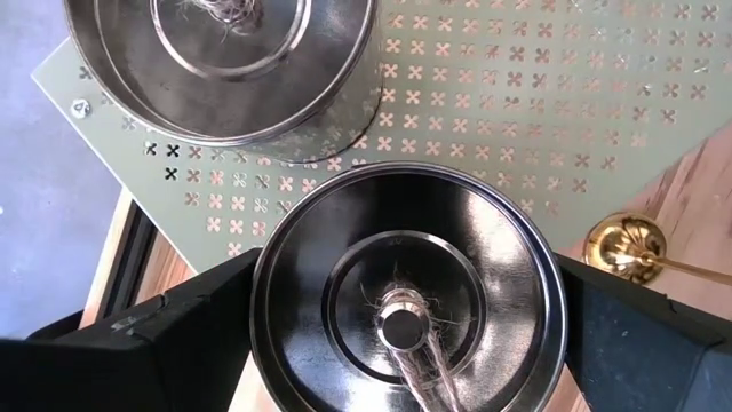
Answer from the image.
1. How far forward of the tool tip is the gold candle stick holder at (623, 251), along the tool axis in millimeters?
172 millimeters
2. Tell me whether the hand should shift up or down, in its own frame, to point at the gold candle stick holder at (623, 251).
Down
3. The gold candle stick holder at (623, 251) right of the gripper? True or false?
True
